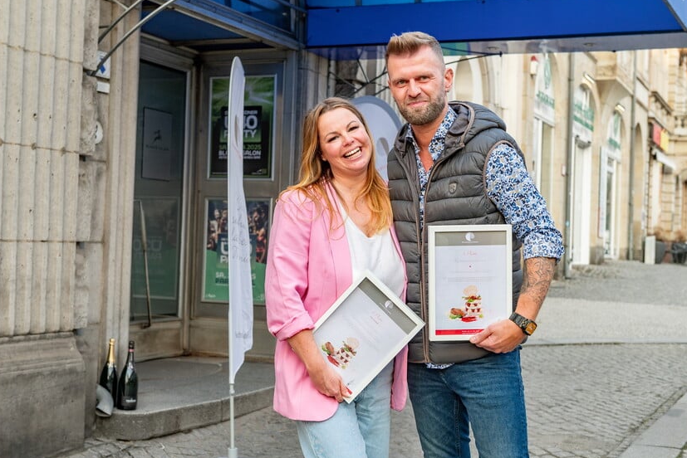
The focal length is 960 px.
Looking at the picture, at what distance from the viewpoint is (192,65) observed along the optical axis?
8.89 meters

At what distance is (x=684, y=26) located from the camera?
7177 millimetres

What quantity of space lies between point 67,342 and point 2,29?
1838 millimetres

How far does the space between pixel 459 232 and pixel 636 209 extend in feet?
107

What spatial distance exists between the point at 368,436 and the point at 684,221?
153 ft

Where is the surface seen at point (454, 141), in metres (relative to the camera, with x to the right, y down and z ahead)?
(0.37, -0.29, 3.22)

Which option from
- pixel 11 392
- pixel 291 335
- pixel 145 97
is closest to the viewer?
pixel 291 335

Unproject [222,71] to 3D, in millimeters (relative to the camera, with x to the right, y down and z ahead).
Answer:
(-1117, -1450, 8828)

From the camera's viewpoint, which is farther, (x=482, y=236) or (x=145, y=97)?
(x=145, y=97)

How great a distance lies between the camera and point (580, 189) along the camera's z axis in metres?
26.9

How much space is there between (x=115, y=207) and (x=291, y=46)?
8.81 ft

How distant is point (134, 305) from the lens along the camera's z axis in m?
8.43

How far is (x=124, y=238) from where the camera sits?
6.52 meters

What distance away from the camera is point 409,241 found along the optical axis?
10.8ft

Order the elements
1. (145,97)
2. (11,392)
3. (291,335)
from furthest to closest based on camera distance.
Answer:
(145,97) > (11,392) > (291,335)

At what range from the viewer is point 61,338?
5.64 m

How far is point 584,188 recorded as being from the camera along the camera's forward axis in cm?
2708

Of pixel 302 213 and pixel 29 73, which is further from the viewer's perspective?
pixel 29 73

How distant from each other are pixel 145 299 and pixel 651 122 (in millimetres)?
31142

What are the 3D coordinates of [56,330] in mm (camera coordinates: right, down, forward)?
(-1680, 595, 5594)

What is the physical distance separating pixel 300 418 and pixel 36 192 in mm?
2906

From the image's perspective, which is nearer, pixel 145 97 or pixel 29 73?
pixel 29 73

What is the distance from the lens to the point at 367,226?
3.26 m
